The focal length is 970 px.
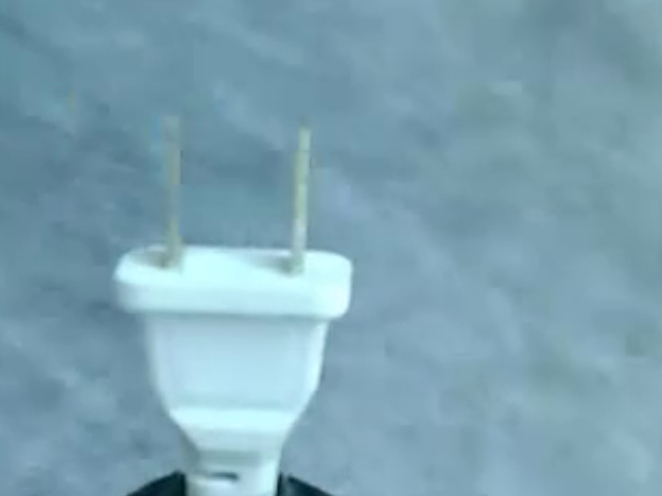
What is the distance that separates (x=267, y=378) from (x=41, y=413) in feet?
0.197

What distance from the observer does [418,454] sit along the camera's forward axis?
6.20 inches

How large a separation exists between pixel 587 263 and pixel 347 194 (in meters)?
0.042

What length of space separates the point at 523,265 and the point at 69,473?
0.081 m

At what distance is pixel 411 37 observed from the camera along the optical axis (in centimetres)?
16.3

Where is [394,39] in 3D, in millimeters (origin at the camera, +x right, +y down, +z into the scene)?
(10, -34, 162)

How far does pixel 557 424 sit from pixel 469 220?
37 millimetres

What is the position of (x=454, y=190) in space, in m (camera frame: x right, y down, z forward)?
(0.020, -0.009, 0.161)

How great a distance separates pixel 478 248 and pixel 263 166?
0.124 feet

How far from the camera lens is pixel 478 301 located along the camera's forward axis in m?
0.161

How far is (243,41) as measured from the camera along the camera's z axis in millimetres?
159

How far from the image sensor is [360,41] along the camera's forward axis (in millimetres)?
161

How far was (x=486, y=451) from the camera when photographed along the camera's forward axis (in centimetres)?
15.9

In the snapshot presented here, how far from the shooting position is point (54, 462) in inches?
5.93

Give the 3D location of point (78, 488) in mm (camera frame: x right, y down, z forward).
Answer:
(-40, 38, 151)

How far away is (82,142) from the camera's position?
0.508 ft

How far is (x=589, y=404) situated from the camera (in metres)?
0.162

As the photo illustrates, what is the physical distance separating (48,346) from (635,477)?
9.9 cm
